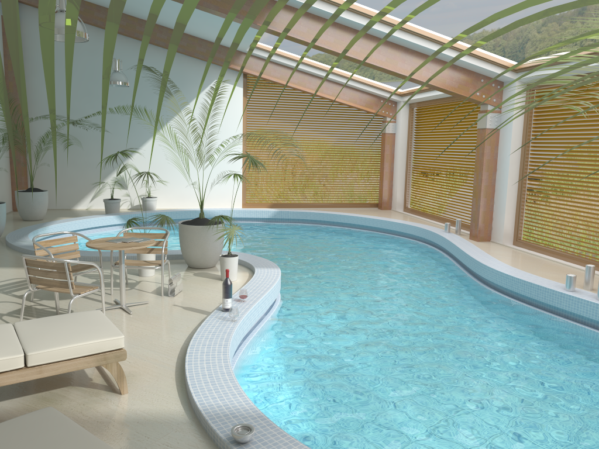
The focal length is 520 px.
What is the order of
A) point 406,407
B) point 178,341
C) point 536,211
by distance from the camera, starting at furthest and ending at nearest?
point 536,211, point 178,341, point 406,407

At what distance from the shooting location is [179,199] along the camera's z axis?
14.0 metres

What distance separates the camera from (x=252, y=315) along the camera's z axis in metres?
5.48

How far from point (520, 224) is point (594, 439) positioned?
6.54 m

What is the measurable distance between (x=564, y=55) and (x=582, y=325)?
6.56 meters

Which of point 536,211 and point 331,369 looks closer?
point 331,369

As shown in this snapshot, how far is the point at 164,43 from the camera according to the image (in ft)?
42.6

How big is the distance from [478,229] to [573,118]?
260cm

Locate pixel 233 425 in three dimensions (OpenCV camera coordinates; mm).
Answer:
(-404, 1228, 3160)

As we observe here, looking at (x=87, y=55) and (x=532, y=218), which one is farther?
(x=87, y=55)

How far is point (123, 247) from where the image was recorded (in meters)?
5.26

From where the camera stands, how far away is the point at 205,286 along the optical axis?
6.51 metres

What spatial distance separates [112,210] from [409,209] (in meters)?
7.82

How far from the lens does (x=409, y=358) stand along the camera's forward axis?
5079 millimetres

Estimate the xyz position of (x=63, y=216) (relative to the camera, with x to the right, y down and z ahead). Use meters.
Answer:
(-5.57, -0.20, 12.25)

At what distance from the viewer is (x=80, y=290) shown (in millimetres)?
4950

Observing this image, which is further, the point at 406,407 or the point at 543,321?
the point at 543,321

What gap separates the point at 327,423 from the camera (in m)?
3.85

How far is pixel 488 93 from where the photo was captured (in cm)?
974

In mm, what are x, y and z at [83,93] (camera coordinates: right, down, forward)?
(-5424, -3304, 13053)

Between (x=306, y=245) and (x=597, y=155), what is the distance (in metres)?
5.42

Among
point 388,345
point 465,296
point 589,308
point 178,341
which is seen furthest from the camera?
point 465,296

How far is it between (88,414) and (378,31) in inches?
297
